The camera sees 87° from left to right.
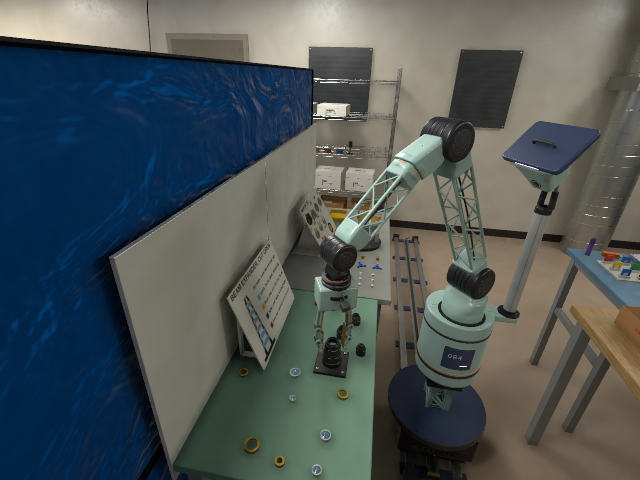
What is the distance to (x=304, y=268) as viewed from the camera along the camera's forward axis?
5.671 feet

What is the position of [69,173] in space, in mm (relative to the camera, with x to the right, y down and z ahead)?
(-400, -106, 536)

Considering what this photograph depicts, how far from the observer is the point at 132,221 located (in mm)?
692

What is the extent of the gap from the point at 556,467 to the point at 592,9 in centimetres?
387.3

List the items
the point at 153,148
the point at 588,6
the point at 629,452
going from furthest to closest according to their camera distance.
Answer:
the point at 588,6, the point at 629,452, the point at 153,148

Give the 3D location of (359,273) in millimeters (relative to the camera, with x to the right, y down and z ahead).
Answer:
(198, 168, 1687)

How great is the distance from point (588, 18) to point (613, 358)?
352.6 cm

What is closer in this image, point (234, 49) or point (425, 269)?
point (425, 269)

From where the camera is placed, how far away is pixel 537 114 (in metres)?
3.60

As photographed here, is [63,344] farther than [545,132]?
No

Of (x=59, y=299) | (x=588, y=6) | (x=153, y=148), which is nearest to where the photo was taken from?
(x=59, y=299)

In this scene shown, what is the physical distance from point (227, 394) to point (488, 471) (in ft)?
4.88

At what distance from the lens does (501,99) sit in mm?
3576

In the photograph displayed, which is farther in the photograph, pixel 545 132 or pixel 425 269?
pixel 425 269

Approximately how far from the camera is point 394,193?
4.25 metres

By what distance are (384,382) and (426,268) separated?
1613 mm

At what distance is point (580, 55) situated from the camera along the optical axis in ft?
10.90

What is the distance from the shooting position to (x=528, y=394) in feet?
6.97

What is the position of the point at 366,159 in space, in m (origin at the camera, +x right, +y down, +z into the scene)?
(0.571, -0.989, 4.125)

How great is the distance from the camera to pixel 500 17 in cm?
330.4

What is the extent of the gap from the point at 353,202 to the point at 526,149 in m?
2.78

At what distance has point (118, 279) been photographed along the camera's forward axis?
607 millimetres

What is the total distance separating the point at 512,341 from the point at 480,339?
143.7cm
